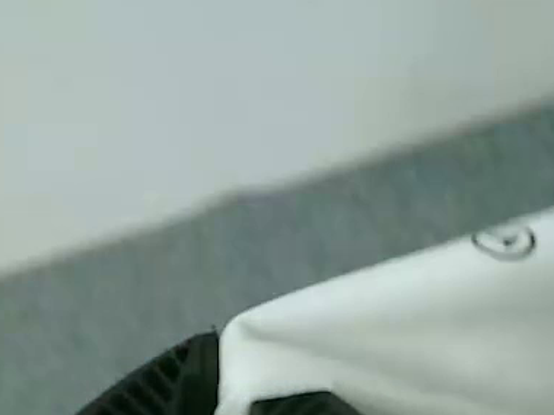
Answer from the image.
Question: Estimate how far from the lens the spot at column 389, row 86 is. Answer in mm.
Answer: roughly 475 mm

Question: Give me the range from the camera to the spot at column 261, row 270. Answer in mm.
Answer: roughly 493 mm

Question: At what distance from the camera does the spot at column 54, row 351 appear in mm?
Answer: roughly 499 mm

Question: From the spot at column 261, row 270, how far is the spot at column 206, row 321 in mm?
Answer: roughly 57 mm

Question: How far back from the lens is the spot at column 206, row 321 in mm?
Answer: roughly 473 mm

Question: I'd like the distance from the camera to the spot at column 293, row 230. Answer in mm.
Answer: roughly 514 mm

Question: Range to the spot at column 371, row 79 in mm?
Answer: roughly 470 mm

